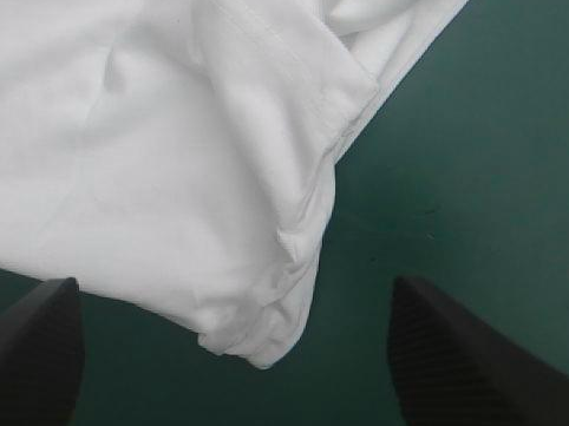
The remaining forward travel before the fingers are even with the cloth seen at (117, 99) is 6.5 inches.
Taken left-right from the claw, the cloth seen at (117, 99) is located 2.1 inches left.
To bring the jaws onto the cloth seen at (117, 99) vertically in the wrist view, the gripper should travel 0.2 inches up.
